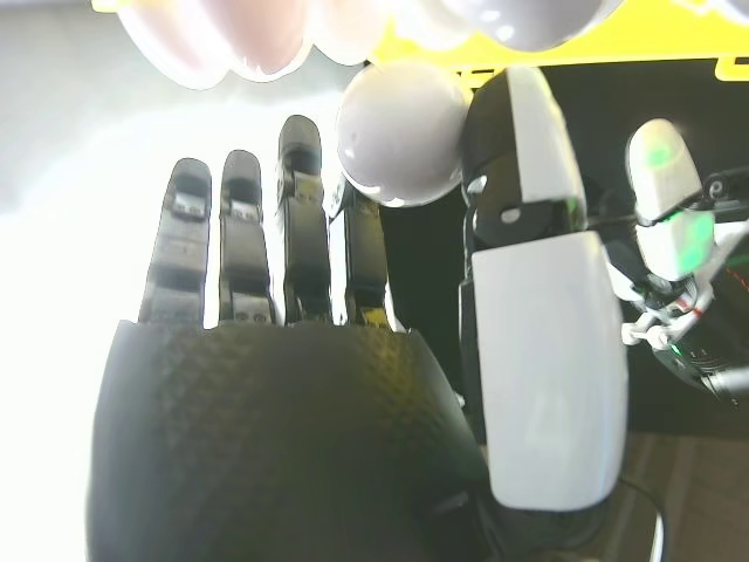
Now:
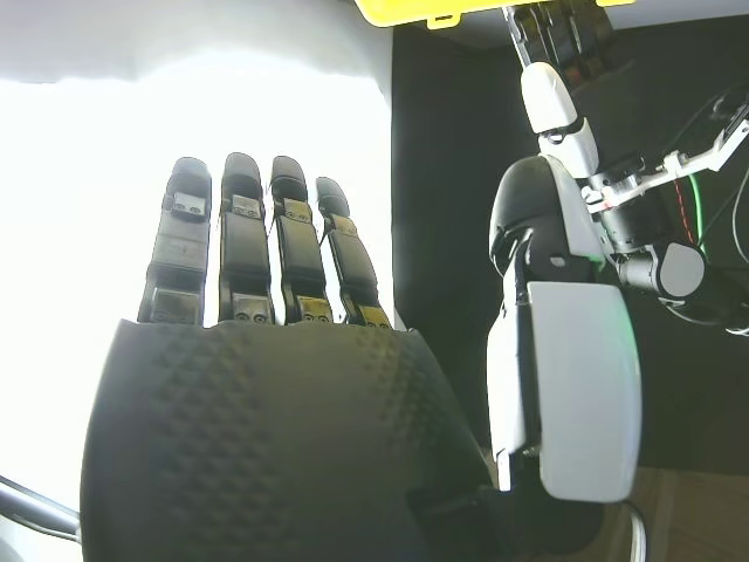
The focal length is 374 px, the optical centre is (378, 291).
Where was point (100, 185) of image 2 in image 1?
[29, 339]
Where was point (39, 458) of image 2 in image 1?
out of view
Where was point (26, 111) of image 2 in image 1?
out of view
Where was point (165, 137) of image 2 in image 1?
[87, 261]
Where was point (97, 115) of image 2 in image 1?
out of view
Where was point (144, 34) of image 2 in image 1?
[19, 146]
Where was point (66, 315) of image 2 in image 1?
[40, 471]
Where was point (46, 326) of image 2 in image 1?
[24, 486]
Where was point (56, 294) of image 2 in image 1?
[23, 456]
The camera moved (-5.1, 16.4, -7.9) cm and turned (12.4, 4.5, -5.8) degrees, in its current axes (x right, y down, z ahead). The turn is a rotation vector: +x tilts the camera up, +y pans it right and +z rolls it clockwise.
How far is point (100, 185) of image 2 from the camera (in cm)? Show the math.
Match in image 1: (29, 339)
Lens distortion: too large to triangulate
Estimated depth ≈ 32.9 cm
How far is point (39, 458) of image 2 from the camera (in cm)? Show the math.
Match in image 1: out of view, so can't triangulate
Estimated depth ≈ 32.4 cm
